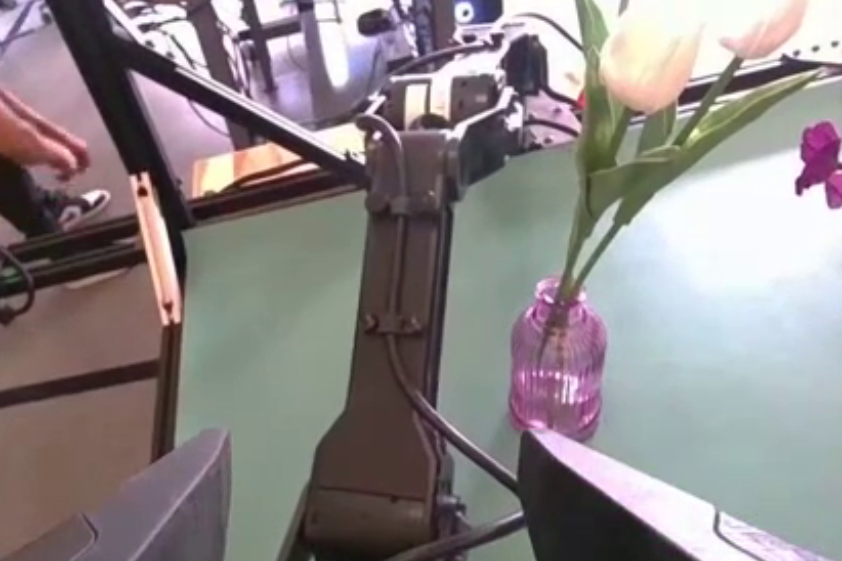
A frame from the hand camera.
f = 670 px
After rotating the picture half a turn, is the white tulip located at <652, 46> on the left or right of the purple flower located at <826, 173>?
a: left
b: right

b: right

If a push sent the white tulip located at <652, 46> sliding away from the purple flower located at <826, 173>, which direction would it head from the camera's viewpoint, left or right?
a: right
b: left

b: left

Rejecting the object shown higher in the frame, which of the purple flower located at <826, 173> or the white tulip located at <652, 46> would be chosen?
a: the white tulip
b: the purple flower

b: the purple flower

